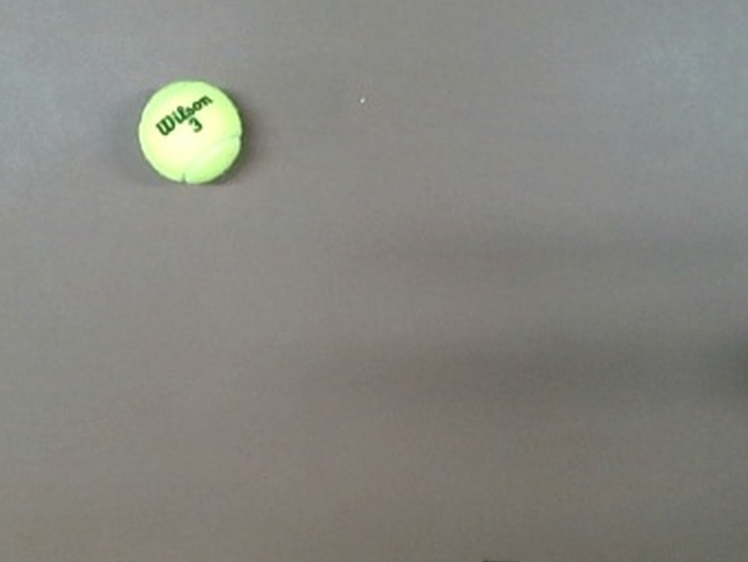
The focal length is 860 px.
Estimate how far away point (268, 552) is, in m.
0.665
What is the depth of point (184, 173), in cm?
57.4
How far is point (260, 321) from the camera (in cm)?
63.7
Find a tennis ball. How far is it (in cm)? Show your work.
Position in the image: (189, 133)
Endpoints: (140, 132), (240, 132)
Apparent size = 240 − 140 = 100 px
True size ≈ 6.5 cm
Depth = focal length × true size ÷ apparent size = 860 × 6.5 ÷ 100 = 55.9 cm
